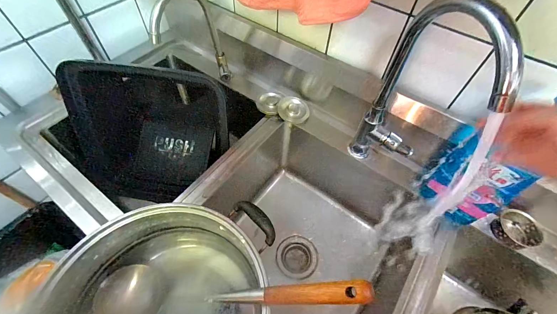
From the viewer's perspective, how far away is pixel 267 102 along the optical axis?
27.75 inches

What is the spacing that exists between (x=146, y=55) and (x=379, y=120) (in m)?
0.704

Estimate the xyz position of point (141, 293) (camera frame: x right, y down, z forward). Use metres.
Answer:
(-0.217, 0.217, 0.428)

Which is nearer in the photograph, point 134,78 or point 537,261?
point 537,261

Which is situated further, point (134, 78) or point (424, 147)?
point (134, 78)

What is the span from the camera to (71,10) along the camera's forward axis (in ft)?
2.230

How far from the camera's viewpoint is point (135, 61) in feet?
2.600

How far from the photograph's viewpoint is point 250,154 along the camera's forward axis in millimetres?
633

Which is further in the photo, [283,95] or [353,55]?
[283,95]

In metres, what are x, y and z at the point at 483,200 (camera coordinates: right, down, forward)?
(0.375, 0.079, 0.484)

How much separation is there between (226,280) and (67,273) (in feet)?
0.737

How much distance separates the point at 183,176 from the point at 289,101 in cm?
40.3

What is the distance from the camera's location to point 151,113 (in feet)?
2.643

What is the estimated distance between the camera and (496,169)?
0.425 metres

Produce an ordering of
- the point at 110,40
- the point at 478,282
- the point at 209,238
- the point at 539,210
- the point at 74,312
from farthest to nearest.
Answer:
the point at 110,40 > the point at 478,282 > the point at 539,210 > the point at 209,238 > the point at 74,312

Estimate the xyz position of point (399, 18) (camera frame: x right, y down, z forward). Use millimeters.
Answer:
(225, -258, 489)

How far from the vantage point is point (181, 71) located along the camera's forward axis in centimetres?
83.5

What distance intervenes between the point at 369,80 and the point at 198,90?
531 millimetres

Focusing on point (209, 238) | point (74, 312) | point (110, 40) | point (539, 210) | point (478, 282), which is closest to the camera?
point (74, 312)

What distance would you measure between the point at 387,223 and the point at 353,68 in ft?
1.146

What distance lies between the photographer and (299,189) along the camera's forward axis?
36.81 inches

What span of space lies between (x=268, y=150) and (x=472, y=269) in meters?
0.631

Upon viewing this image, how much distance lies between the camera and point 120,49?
0.825 metres
